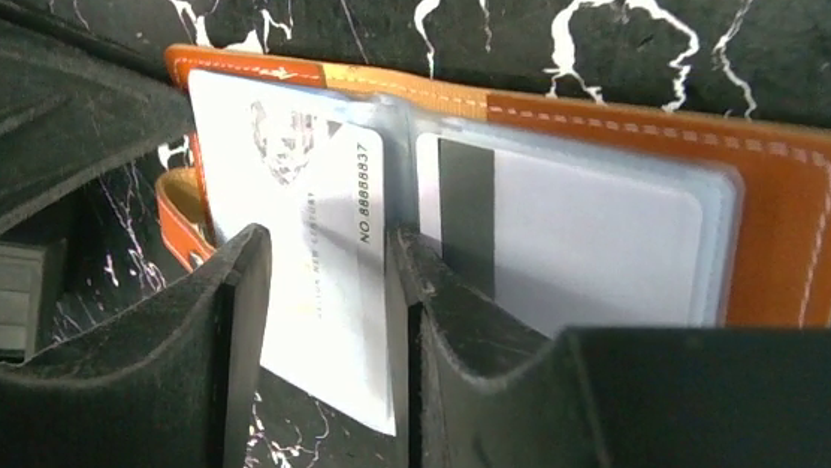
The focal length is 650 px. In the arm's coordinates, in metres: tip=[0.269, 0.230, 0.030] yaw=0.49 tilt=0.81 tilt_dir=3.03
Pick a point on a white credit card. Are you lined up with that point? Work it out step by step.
White credit card: at (293, 162)
Where the gripper would land if it went straight down: (340, 227)
Error right in the image ≈ -0.015 m
Error up in the image ≈ 0.012 m
Image right, in the arm's axes = (cos(yaw), sin(yaw)) = (cos(0.49), sin(0.49)) = (0.882, 0.471)
Image up, in the arm's axes = (-sin(yaw), cos(yaw)) = (-0.471, 0.882)
Move = error right × image right + error up × image up = -0.015 × (0.882, 0.471) + 0.012 × (-0.471, 0.882) = (-0.019, 0.004) m
New position = tip + move = (0.269, 0.230) + (-0.019, 0.004) = (0.250, 0.234) m
Distance to move = √((-0.019)² + 0.004²) = 0.019 m
Lined up (within 0.02 m)? 0.019 < 0.02, so yes
